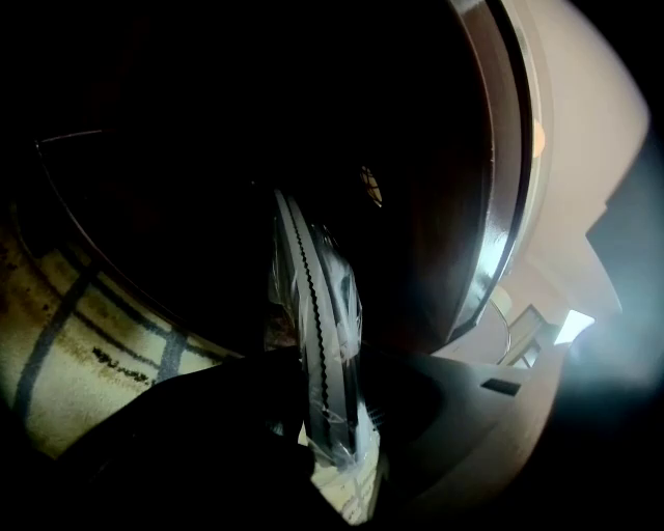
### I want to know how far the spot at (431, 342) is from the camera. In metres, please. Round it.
Maybe 0.22 metres.

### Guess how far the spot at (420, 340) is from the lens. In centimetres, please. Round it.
Its depth is about 23 centimetres.

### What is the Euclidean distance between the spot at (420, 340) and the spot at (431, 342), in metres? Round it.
I'd say 0.02 metres.

